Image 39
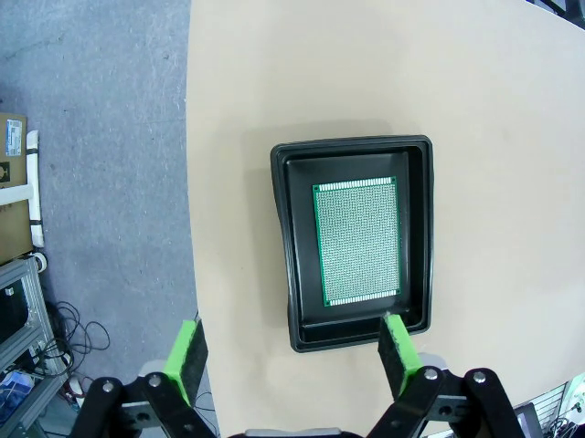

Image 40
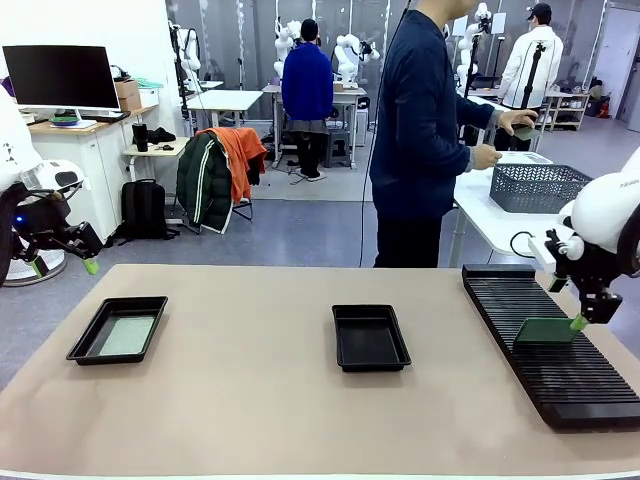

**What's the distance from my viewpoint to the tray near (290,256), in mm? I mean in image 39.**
274 mm.

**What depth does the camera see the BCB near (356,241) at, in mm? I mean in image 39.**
305 mm.

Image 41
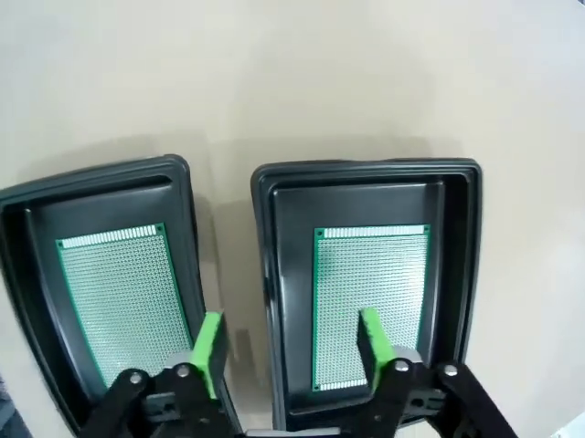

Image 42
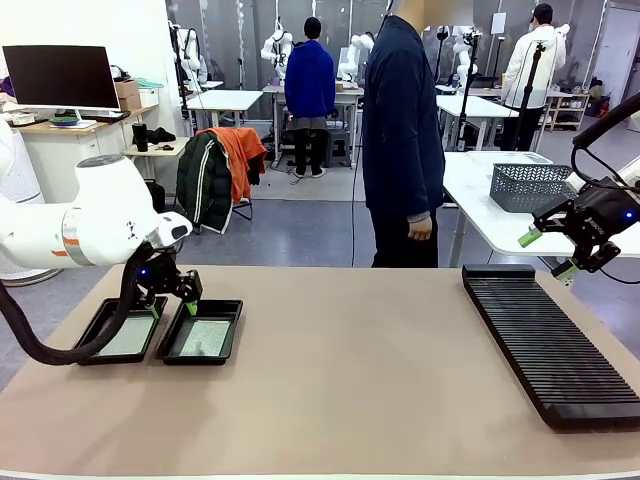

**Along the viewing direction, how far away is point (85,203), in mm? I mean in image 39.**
1108 mm.

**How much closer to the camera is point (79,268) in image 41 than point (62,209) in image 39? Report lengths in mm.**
922 mm.

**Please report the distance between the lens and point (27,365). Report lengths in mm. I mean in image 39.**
971 mm.

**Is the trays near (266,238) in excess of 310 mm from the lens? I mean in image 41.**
No.

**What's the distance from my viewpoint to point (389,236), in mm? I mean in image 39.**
307 mm.

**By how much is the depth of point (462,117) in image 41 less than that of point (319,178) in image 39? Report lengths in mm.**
87 mm.

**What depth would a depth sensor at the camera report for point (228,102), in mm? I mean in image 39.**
274 mm.

